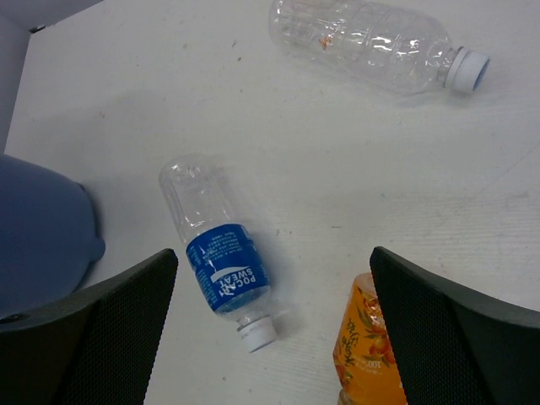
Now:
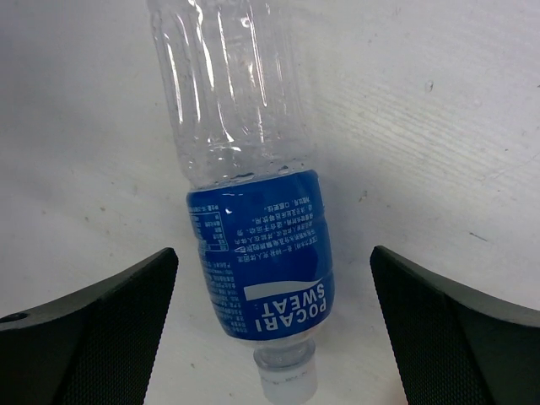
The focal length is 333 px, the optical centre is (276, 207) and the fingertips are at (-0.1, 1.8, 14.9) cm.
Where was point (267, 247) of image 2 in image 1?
[215, 255]
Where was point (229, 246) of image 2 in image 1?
[201, 261]
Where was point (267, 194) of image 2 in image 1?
[211, 233]
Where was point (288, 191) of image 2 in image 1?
[221, 231]
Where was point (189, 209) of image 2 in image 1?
[187, 256]
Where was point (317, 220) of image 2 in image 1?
[242, 241]
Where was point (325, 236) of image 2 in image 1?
[249, 248]
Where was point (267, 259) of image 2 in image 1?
[216, 260]
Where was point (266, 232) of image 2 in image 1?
[213, 249]
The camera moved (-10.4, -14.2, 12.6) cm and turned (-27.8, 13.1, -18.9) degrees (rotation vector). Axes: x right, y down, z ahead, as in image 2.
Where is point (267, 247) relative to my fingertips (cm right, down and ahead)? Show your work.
Same point in image 1: (215, 255)
Lens distortion: small
Without the rotation = (215, 255) rotated by (27.8, -13.1, 18.9) degrees = (139, 47)
Parallax in y = 47 - 247 = -200 px
Pixels from centre = 47 - 207 = -160 px
Depth = (focal length * move down - pixels from centre * move ahead) / parallax = (333 * (-14.2) - (-160) * 12.6) / (-200) = (-4728.6 - (-2016)) / (-200) = -2712.6 / (-200) = 13.6 cm
Right of the camera = (x - centre x) * depth / focal length = (267 - 276) * 13.6 / 333 = -0.4 cm
Down from the camera = (y - centre y) * depth / focal length = (247 - 207) * 13.6 / 333 = 1.6 cm
From the fingertips = (right, down, depth) - fingertips = (-0.4, 1.6, 13.6) - (-0.1, 1.8, 14.9) = (-0.3, -0.2, -1.3) cm
Would the fingertips close on that exact spot? maybe
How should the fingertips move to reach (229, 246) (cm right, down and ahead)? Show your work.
Same point in image 1: (201, 261)
Lens distortion: small
Without the rotation = (201, 261) rotated by (27.8, -13.1, 18.9) degrees = (121, 48)
Parallax in y = 48 - 246 = -198 px
Pixels from centre = 48 - 207 = -159 px
Depth = (focal length * move down - pixels from centre * move ahead) / parallax = (333 * (-14.2) - (-159) * 12.6) / (-198) = (-4728.6 - (-2003.4)) / (-198) = -2725.2 / (-198) = 13.8 cm
Right of the camera = (x - centre x) * depth / focal length = (229 - 276) * 13.8 / 333 = -1.9 cm
Down from the camera = (y - centre y) * depth / focal length = (246 - 207) * 13.8 / 333 = 1.6 cm
From the fingertips = (right, down, depth) - fingertips = (-1.9, 1.6, 13.8) - (-0.1, 1.8, 14.9) = (-1.8, -0.2, -1.1) cm
Would the fingertips close on that exact spot? yes
